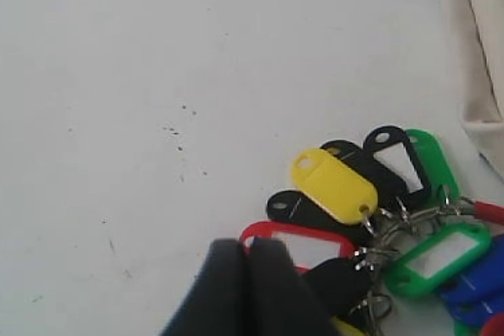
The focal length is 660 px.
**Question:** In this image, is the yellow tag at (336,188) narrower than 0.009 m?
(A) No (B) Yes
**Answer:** A

